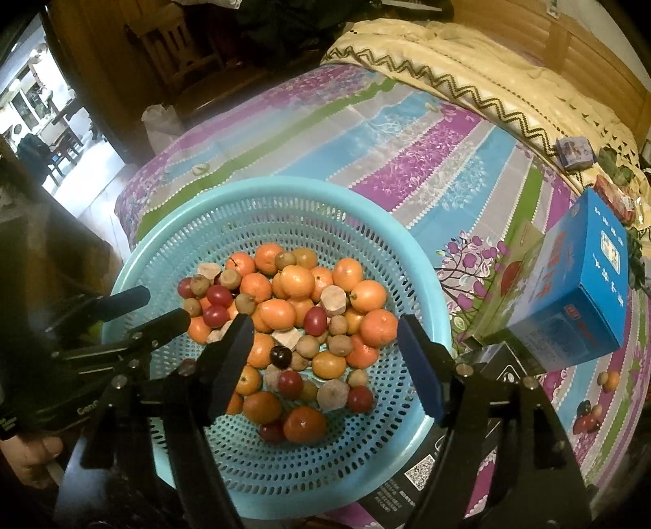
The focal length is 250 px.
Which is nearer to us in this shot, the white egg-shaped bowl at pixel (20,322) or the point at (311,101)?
Not in the image.
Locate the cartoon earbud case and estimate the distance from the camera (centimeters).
No cartoon earbud case in this image.
